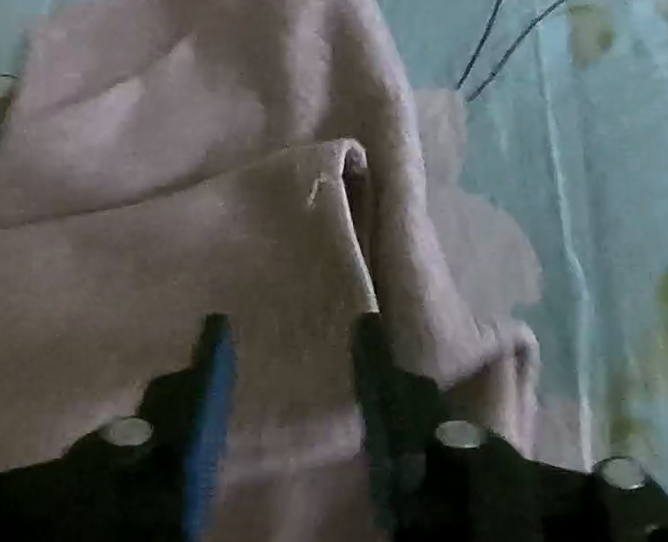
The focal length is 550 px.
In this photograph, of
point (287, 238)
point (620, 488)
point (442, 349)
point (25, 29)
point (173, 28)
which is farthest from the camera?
point (25, 29)

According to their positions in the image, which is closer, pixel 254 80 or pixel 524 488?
pixel 524 488

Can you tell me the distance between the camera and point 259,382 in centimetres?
15.2

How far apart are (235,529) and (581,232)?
13.4cm

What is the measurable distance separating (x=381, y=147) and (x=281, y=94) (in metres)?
0.050

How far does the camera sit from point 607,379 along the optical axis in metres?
0.137

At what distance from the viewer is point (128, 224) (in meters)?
0.185

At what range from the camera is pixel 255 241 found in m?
0.167

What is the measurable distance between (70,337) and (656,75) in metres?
0.220

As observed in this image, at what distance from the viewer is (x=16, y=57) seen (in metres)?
0.297

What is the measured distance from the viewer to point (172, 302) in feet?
0.552

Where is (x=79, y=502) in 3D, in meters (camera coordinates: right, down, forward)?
(-0.035, 0.034, 0.068)

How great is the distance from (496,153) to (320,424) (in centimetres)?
10.3

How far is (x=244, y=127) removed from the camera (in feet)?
0.653

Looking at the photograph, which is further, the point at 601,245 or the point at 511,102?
the point at 511,102

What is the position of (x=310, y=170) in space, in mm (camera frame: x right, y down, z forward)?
(-7, -30, 162)

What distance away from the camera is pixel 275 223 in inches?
6.51

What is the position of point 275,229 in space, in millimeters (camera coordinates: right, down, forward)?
(-18, -12, 165)

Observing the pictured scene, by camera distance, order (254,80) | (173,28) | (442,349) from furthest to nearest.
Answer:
1. (173,28)
2. (254,80)
3. (442,349)

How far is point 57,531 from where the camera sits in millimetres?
63

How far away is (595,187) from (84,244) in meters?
0.175

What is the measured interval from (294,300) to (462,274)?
2.03 inches

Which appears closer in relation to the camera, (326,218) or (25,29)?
(326,218)
